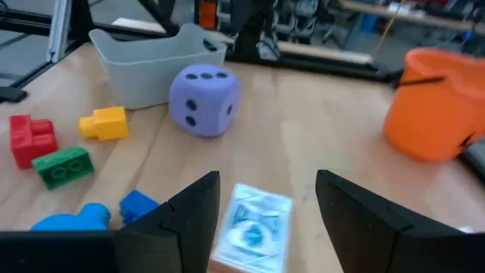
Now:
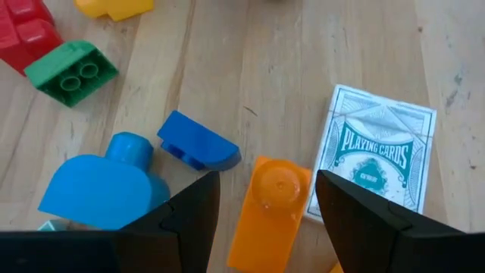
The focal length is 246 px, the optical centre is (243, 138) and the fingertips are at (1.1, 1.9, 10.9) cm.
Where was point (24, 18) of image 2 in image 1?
[40, 132]
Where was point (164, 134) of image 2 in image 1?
[125, 203]
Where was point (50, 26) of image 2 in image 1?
[55, 138]
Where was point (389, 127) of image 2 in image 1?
[265, 206]
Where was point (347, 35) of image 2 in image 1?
[247, 160]
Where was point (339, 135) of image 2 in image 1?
[235, 210]
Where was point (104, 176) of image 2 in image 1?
[74, 226]
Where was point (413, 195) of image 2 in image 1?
[279, 245]
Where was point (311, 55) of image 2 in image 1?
[224, 169]
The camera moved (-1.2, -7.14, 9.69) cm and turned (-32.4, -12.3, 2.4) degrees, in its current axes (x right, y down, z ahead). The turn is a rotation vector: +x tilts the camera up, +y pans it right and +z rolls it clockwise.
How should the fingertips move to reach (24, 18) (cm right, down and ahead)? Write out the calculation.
Match in image 1: (40, 132)
Lens distortion: small
Corrected for the turn = (40, 132) rotated by (32.4, 12.3, -2.4) degrees = (89, -5)
Parallax in x = 89 - 24 = 65 px
Pixels from centre = 89 - 243 = -154 px
Depth = (focal length * move right - pixels from centre * move ahead) / parallax = (246 * (-1.2) - (-154) * 9.69) / 65 = (-295.2 - (-1492.26)) / 65 = 1197.06 / 65 = 18.4 cm
Right of the camera ~ -16.6 cm
Down from the camera ~ -9.1 cm
From the fingertips = (right, down, depth) - fingertips = (-16.6, -9.1, 18.4) - (1.1, 1.9, 10.9) = (-17.7, -11.0, 7.5) cm
Between the fingers? no
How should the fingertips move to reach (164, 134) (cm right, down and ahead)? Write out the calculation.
Match in image 1: (125, 203)
Lens distortion: small
Corrected for the turn = (125, 203) rotated by (32.4, 12.3, -2.4) degrees = (185, 64)
Parallax in y = 64 - 134 = -70 px
Pixels from centre = 64 - 138 = -74 px
Depth = (focal length * move down - pixels from centre * move ahead) / parallax = (246 * (-7.14) - (-74) * 9.69) / (-70) = (-1756.44 - (-717.06)) / (-70) = -1039.38 / (-70) = 14.8 cm
Right of the camera = (x - centre x) * depth / focal length = (164 - 243) * 14.8 / 246 = -4.8 cm
Down from the camera = (y - centre y) * depth / focal length = (134 - 138) * 14.8 / 246 = -0.2 cm
From the fingertips = (right, down, depth) - fingertips = (-4.8, -0.2, 14.8) - (1.1, 1.9, 10.9) = (-5.9, -2.1, 3.9) cm
Between the fingers? no
